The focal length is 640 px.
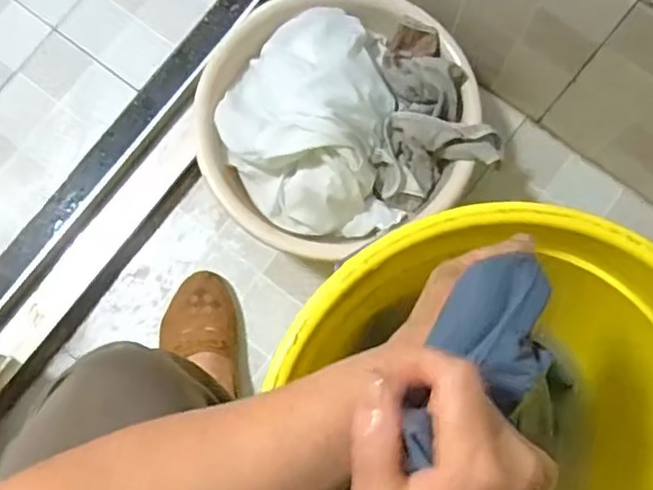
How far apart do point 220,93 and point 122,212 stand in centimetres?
19.1

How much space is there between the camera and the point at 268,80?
2.406 ft

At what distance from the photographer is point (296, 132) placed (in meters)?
0.677

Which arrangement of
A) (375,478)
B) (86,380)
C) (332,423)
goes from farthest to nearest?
(86,380) > (332,423) > (375,478)

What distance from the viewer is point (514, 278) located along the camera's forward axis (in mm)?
341

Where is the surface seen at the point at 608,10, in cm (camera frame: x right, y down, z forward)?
(25.5, -21.2, 58.5)

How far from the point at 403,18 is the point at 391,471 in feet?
1.904

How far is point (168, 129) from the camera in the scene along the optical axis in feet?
2.601

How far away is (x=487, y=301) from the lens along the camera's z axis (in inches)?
13.03

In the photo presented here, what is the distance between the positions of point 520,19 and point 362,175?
0.756 feet

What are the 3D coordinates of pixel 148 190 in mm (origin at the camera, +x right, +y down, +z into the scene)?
(-222, -68, 789)

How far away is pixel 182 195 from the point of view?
820 millimetres

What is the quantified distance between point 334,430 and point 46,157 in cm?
63.9

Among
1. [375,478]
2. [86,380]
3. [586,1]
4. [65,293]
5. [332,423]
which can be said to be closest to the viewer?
[375,478]

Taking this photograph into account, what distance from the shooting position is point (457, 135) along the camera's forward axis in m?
0.690

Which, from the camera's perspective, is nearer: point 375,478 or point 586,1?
point 375,478

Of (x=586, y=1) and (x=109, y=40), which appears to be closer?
(x=586, y=1)

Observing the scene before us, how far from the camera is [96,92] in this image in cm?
81.5

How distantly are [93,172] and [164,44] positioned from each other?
0.194m

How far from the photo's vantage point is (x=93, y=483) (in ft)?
0.901

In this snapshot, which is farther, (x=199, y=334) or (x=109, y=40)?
(x=109, y=40)

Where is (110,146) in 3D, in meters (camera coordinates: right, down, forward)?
(-0.273, -0.124, 0.800)

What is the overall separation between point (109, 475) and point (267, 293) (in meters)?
0.516
